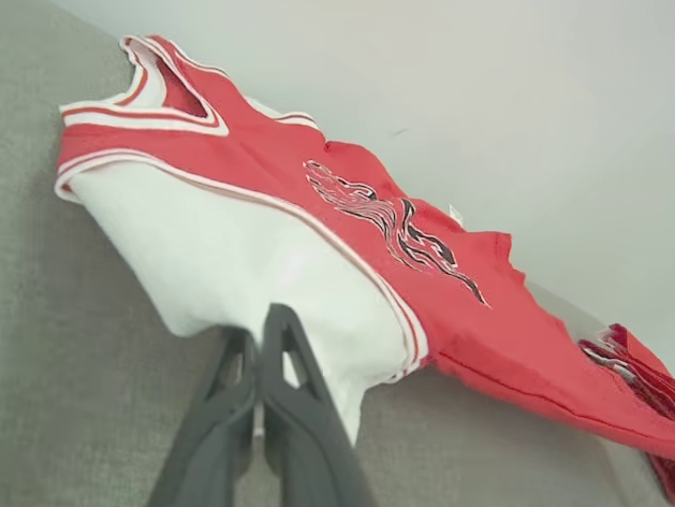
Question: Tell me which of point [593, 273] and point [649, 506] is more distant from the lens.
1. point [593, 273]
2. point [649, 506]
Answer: 1. point [593, 273]

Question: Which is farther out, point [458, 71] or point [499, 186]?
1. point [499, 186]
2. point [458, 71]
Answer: 1. point [499, 186]

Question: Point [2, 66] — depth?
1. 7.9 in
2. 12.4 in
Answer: 1. 7.9 in

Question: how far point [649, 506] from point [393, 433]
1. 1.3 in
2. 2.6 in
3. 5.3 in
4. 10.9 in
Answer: 4. 10.9 in

